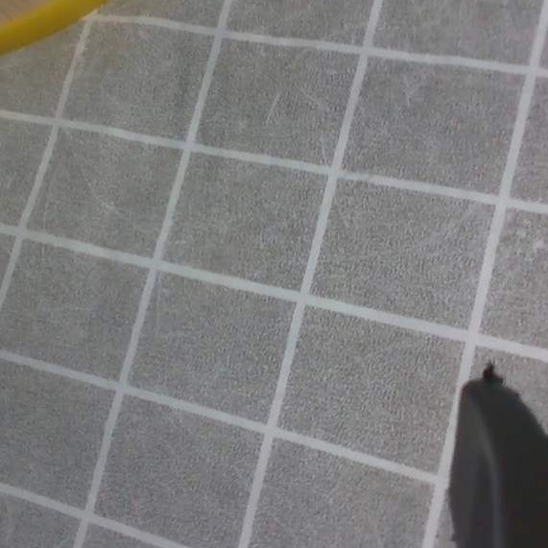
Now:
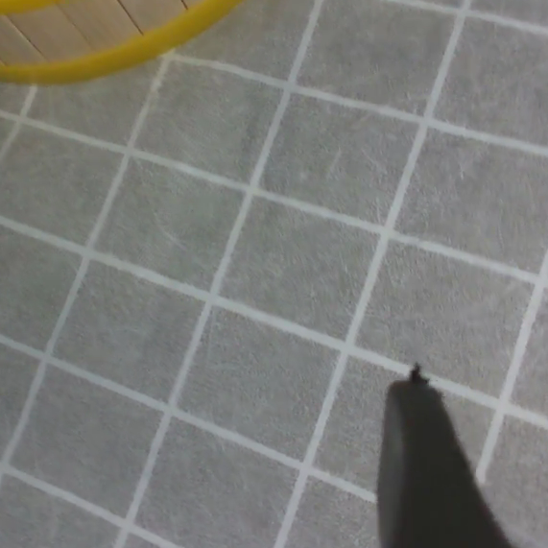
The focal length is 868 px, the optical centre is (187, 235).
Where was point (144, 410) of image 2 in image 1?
[94, 391]
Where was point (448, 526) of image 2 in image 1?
on the gripper
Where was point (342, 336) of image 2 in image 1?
[296, 286]
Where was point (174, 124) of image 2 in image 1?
[101, 86]
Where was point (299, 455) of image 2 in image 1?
[263, 417]
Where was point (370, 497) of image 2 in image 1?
[342, 452]
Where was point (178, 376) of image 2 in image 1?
[128, 351]
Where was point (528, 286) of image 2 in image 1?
[488, 208]
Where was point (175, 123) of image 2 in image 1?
[102, 85]
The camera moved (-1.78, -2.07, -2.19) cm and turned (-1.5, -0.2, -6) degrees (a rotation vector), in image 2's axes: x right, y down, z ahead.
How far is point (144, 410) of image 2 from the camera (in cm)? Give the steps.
Match in image 1: (94, 391)
Lens distortion: small
With the camera's turn undone = (94, 391) rotated by (1.5, 0.2, 6) degrees = (83, 357)
Shift in x = 83 − 144 = -61 px
Pixels from centre = 83 − 187 = -104 px
Depth = (focal length × move right − pixels from centre × move ahead) / shift = (868 × (-1.78) − (-104) × (-2.19)) / (-61) = (-1545.04 − 227.76) / (-61) = -1772.8 / (-61) = 29.1 cm
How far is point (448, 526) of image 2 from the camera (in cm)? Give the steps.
Match in image 1: it moves with the camera, so can't triangulate
Depth by eye ≈ 8.1 cm
